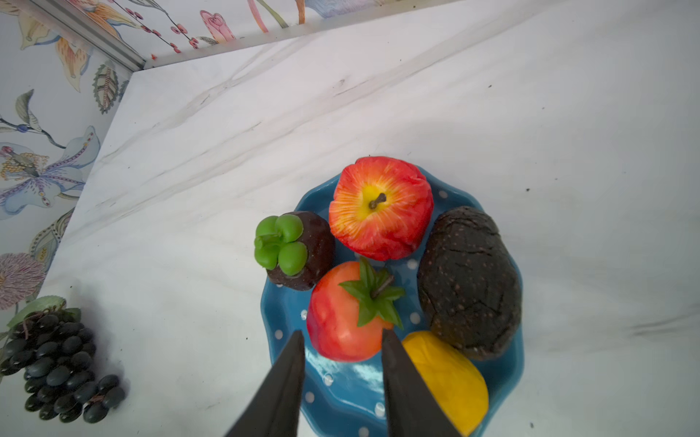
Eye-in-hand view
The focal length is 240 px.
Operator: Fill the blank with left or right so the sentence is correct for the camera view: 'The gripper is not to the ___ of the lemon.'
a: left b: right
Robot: b
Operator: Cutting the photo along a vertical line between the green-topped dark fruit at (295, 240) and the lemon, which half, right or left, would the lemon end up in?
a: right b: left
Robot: a
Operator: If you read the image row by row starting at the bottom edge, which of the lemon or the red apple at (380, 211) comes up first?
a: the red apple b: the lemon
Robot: b
